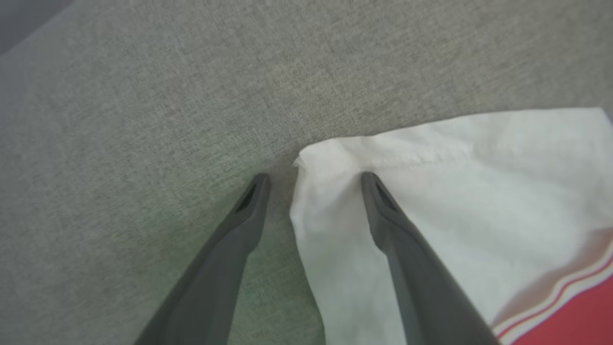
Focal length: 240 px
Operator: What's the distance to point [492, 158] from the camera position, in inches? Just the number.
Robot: 3.3
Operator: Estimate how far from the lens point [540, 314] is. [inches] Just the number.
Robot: 3.6
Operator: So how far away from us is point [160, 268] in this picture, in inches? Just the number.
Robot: 3.6
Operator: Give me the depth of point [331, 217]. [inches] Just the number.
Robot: 3.6
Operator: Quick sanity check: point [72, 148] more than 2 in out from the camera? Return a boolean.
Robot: True
